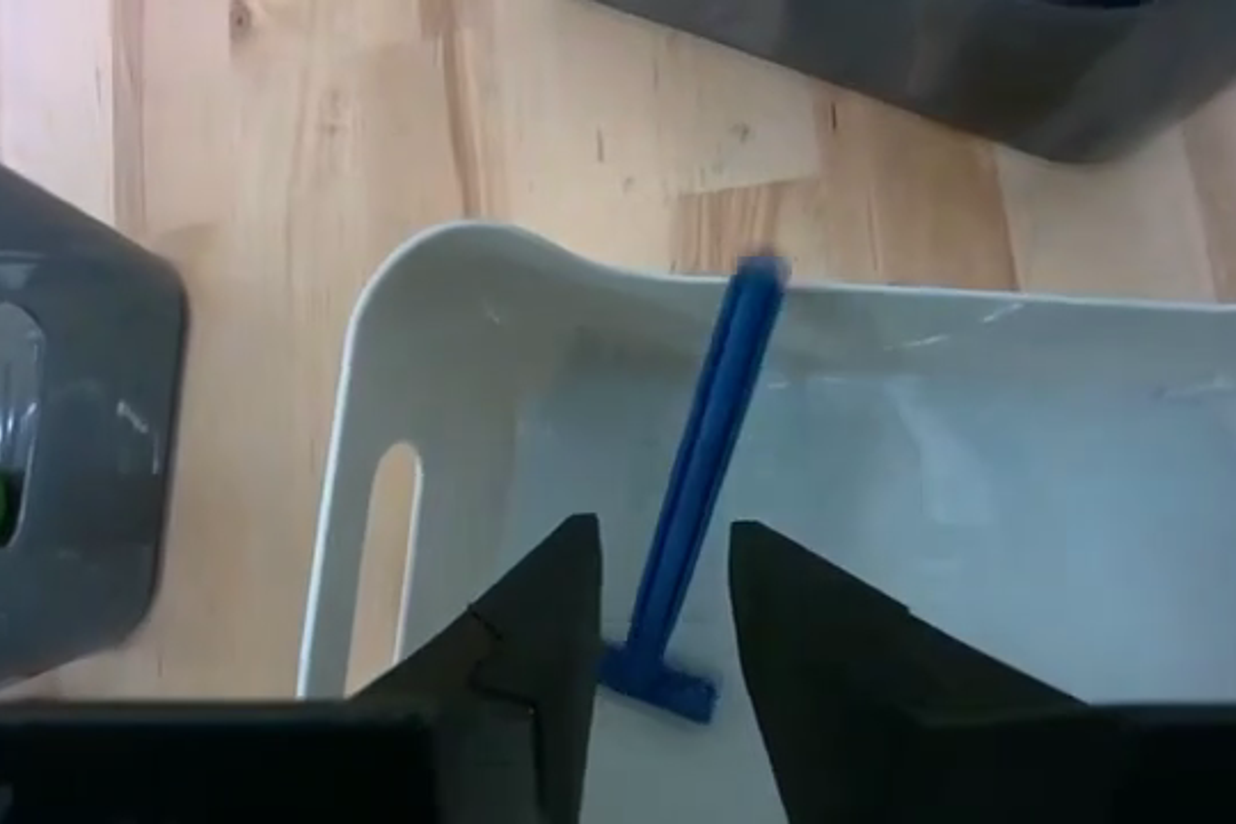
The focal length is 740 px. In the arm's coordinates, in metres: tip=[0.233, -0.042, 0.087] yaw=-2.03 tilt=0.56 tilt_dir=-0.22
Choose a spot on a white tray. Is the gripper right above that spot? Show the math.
White tray: at (351, 527)
Where the gripper would land: (681, 553)
Offset right in the image ≈ -0.055 m
Offset up in the image ≈ 0.005 m
Image right, in the arm's axes = (cos(yaw), sin(yaw)) = (cos(-2.03), sin(-2.03)) = (-0.443, -0.896)
Image up, in the arm's axes = (-sin(yaw), cos(yaw)) = (0.896, -0.443)
Move = offset right * image right + offset up * image up = -0.055 * (-0.443, -0.896) + 0.005 * (0.896, -0.443) = (0.029, 0.047) m
New position = tip + move = (0.233, -0.042) + (0.029, 0.047) = (0.262, 0.005) m
Distance to move = sqrt(0.029^2 + 0.047^2) = 0.055 m
Lined up (within 0.02 m)? 0.055 >= 0.02, so no
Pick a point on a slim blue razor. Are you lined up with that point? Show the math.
Slim blue razor: at (694, 516)
Where the gripper would land: (681, 553)
Offset right in the image ≈ 0.004 m
Offset up in the image ≈ 0.008 m
Image right, in the arm's axes = (cos(yaw), sin(yaw)) = (cos(-2.03), sin(-2.03)) = (-0.443, -0.896)
Image up, in the arm's axes = (-sin(yaw), cos(yaw)) = (0.896, -0.443)
Move = offset right * image right + offset up * image up = 0.004 * (-0.443, -0.896) + 0.008 * (0.896, -0.443) = (0.005, -0.007) m
New position = tip + move = (0.233, -0.042) + (0.005, -0.007) = (0.238, -0.049) m
Distance to move = sqrt(0.005^2 + (-0.007)^2) = 0.009 m
Lined up (within 0.02 m)? 0.009 < 0.02, so yes
